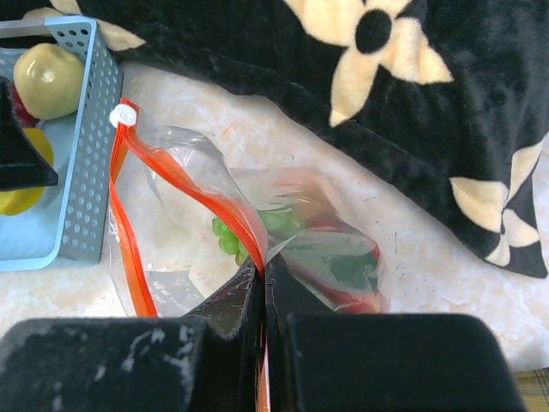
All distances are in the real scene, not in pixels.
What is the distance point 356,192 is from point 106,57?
34.3 centimetres

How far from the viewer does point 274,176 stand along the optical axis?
395mm

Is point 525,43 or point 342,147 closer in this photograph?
point 525,43

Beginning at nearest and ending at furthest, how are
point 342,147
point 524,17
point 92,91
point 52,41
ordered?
point 524,17 → point 342,147 → point 92,91 → point 52,41

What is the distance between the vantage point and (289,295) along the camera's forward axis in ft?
0.300

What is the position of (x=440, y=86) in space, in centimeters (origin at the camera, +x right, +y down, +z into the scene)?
(13.7, -10.1, 27.5)

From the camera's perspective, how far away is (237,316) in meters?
0.077

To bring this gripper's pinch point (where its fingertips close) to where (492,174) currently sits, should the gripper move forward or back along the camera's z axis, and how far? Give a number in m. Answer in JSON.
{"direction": "forward", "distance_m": 0.131}

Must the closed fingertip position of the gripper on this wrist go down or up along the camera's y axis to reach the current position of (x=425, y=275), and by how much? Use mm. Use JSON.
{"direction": "down", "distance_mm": 50}

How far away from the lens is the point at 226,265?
371 mm

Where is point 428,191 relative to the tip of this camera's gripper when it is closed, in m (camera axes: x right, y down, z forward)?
(0.150, -0.036, 0.170)

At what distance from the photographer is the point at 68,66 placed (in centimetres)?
39.6

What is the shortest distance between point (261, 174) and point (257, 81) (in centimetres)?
10.4

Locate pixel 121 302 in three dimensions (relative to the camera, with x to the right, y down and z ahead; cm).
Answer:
(-16.7, 10.2, 36.3)

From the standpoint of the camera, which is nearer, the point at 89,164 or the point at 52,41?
the point at 89,164

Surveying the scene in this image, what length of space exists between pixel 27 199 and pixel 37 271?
8.5 centimetres

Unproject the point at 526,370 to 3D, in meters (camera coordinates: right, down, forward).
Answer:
(0.243, 0.156, 0.321)

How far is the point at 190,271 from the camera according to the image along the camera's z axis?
37.1cm

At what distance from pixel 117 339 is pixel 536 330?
0.421 m

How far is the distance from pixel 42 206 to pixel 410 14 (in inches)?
17.35

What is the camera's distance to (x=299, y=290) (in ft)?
0.313

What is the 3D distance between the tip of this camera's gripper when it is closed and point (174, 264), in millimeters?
254

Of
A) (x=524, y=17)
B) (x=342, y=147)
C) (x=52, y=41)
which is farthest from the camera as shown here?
(x=52, y=41)

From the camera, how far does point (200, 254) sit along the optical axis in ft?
1.236

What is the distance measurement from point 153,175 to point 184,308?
0.165m

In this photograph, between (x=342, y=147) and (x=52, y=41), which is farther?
(x=52, y=41)

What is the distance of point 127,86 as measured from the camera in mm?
456
